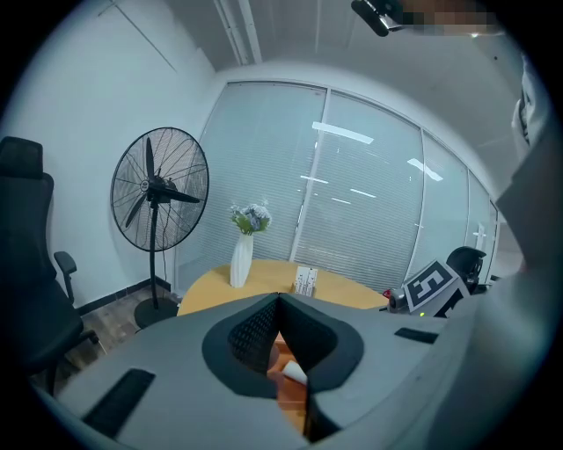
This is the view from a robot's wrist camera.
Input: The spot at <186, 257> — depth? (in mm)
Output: ~1097 mm
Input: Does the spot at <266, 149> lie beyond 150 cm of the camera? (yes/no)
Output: no
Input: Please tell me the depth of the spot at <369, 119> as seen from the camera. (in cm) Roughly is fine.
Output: ~90 cm
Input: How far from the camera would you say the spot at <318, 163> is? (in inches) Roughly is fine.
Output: ~38 in
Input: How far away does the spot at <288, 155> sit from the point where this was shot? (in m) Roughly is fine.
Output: ~0.98 m
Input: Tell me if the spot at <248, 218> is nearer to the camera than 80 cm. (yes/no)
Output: yes
